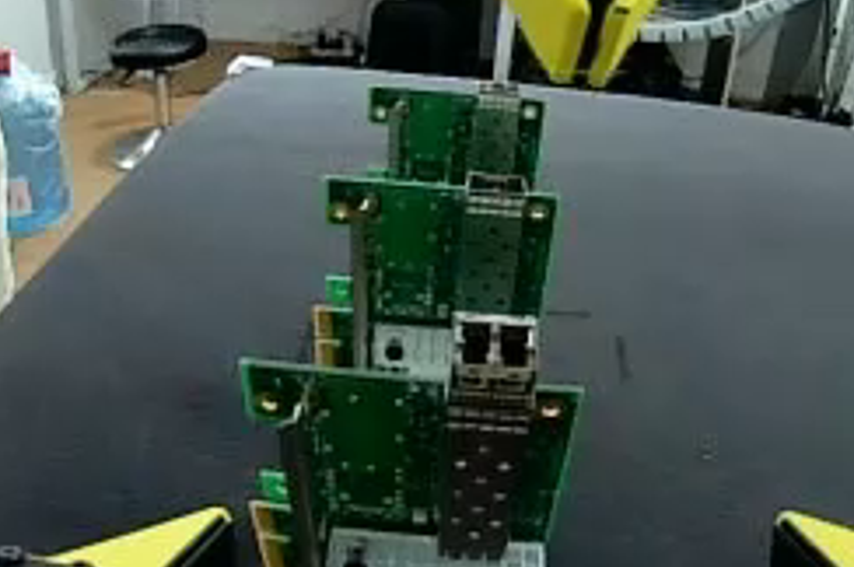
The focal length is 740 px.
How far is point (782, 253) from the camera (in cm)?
49.2
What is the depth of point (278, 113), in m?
0.614
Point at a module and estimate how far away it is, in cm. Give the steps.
Position in the image: (407, 509)
Opposite edges: (246, 390), (575, 390)
Size in the image = 575 − 246 = 329 px
Real size ≈ 6.4 cm
Distance from the camera = focal length × real size / size in the image = 740 × 6.4 / 329 = 14.4 cm
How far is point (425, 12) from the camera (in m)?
2.291
